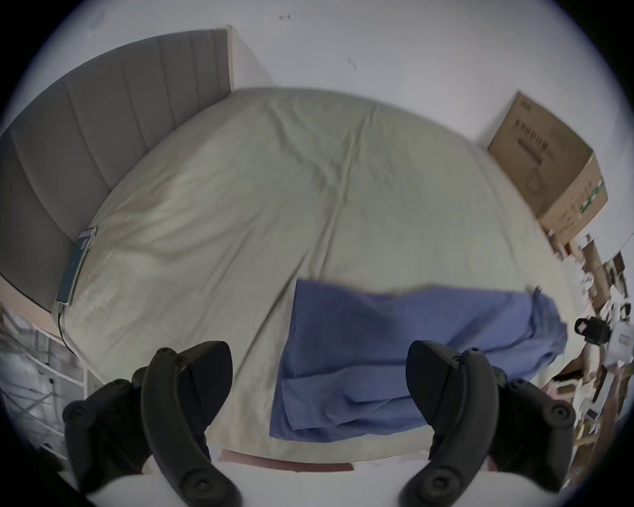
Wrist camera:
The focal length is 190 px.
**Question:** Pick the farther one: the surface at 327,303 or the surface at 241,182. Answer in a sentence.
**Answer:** Given the surface at 327,303 and the surface at 241,182, the farther one from the lens is the surface at 241,182.

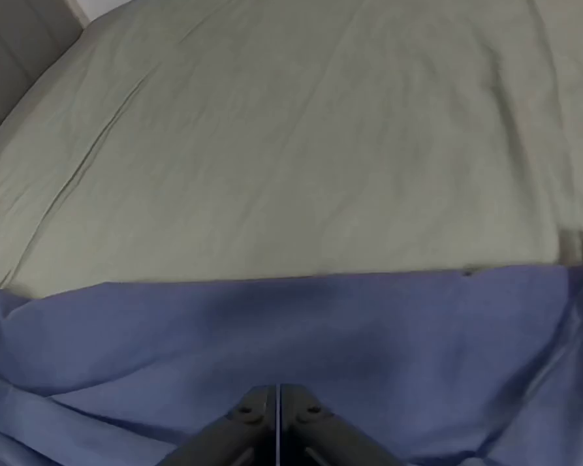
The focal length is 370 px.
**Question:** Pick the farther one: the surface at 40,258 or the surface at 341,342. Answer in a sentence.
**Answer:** Given the surface at 40,258 and the surface at 341,342, the farther one from the lens is the surface at 40,258.

